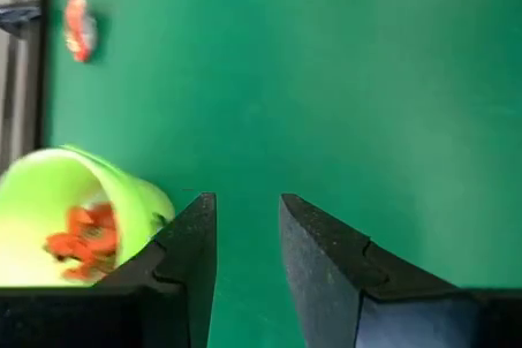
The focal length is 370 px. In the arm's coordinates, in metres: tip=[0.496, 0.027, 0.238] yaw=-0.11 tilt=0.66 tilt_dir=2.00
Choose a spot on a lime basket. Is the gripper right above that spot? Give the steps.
Lime basket: pixel (62, 234)
Spot straight below the gripper: (330, 217)
Error right in the picture: about -0.241 m
Error up in the picture: about -0.016 m
Picture right, in the arm's axes = (cos(yaw), sin(yaw)) = (cos(-0.11), sin(-0.11)) = (0.994, -0.110)
Picture up, in the arm's axes = (-sin(yaw), cos(yaw)) = (0.110, 0.994)
Move = error right * picture right + error up * picture up = -0.241 * (0.994, -0.110) + (-0.016) * (0.110, 0.994) = (-0.241, 0.011) m
New position = tip + move = (0.496, 0.027) + (-0.241, 0.011) = (0.255, 0.038) m
Length of the move = sqrt((-0.241)^2 + 0.011^2) = 0.241 m
Lined up (within 0.02 m)? 0.241 >= 0.02, so no
